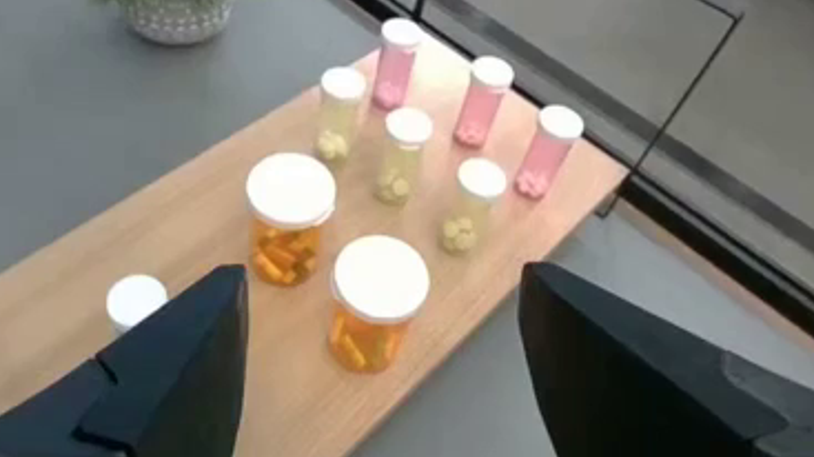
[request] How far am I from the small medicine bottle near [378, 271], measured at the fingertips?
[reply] 23.1cm away.
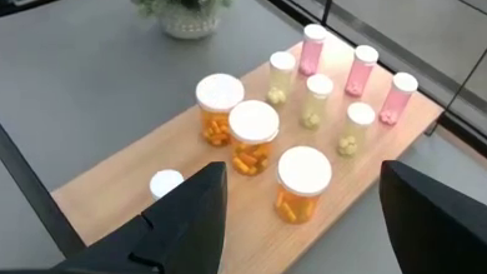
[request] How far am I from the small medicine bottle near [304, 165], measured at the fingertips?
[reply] 23.2cm away.
